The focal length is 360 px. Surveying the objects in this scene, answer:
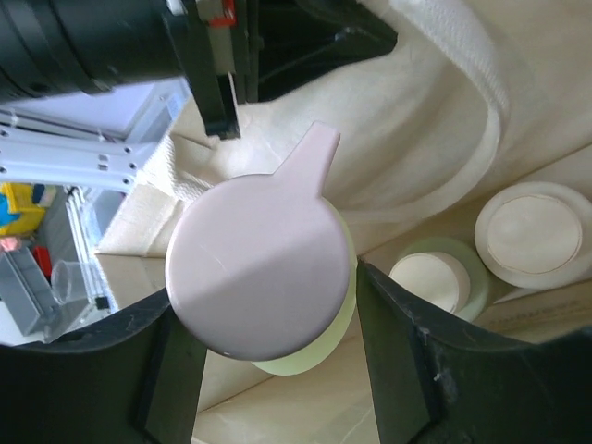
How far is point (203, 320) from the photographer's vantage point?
0.095 metres

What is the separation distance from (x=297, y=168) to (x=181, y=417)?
0.265 feet

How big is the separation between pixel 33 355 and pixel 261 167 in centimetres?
18.9

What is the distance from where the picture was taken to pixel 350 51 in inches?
6.95

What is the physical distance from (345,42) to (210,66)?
7.8 cm

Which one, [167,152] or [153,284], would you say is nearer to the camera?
[167,152]

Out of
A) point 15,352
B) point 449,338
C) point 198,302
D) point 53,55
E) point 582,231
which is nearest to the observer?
point 15,352

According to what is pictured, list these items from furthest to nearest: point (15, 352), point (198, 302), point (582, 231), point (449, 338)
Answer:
1. point (582, 231)
2. point (198, 302)
3. point (449, 338)
4. point (15, 352)

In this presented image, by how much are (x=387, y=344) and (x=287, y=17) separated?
5.00 inches

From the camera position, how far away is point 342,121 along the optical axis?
0.221 m

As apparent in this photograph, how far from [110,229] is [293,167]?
17.0 centimetres

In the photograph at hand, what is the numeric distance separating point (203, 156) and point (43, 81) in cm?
9.6

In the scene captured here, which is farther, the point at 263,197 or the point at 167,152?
the point at 167,152

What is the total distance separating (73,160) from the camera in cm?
36.9

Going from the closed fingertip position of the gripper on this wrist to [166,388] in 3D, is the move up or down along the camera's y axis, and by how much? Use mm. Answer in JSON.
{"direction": "down", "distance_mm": 24}

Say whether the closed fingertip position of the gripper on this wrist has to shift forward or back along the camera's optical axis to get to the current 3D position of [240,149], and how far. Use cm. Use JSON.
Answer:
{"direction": "forward", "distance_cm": 6.7}

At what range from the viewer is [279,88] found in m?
0.178

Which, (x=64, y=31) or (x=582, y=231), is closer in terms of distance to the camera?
(x=64, y=31)

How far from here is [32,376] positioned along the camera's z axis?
49mm

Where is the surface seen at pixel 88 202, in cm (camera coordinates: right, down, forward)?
(-49.3, -5.9, 87.8)

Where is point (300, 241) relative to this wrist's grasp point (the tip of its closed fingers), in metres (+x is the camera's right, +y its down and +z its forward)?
(0.005, -0.014, -0.049)

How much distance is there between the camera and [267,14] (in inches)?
5.53

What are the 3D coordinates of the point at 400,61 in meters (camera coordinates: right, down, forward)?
(0.061, -0.091, 0.199)

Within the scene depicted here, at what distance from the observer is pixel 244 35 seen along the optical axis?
11.5 cm

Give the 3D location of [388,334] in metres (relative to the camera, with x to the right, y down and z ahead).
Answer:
(0.026, 0.029, 0.098)

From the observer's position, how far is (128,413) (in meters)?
0.074

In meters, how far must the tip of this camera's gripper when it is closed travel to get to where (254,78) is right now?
0.082
